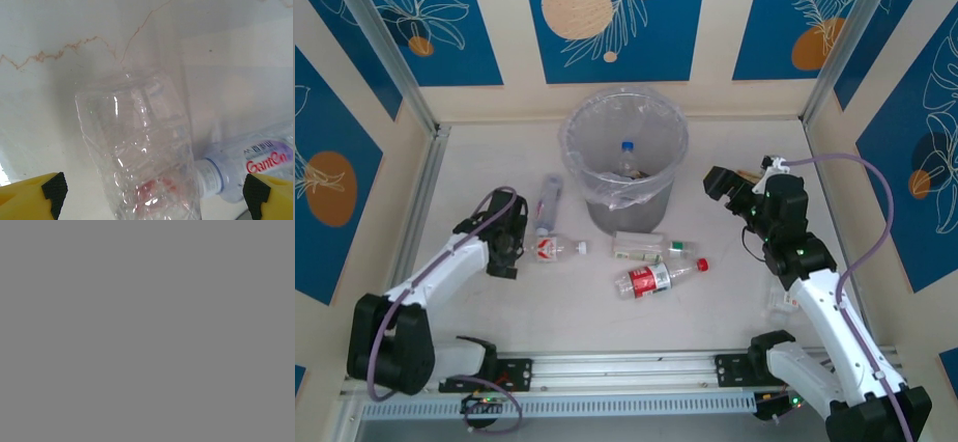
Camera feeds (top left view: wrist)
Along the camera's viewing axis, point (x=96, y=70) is 0.133 m out.
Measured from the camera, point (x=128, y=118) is 0.151 m away.
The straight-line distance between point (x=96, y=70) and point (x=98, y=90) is 0.015 m.
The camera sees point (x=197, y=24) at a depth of 0.155 m.
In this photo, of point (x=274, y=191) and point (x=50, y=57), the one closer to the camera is point (x=274, y=191).
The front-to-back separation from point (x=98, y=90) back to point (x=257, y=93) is 0.069 m.
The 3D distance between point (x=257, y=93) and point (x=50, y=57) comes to 0.211 m.
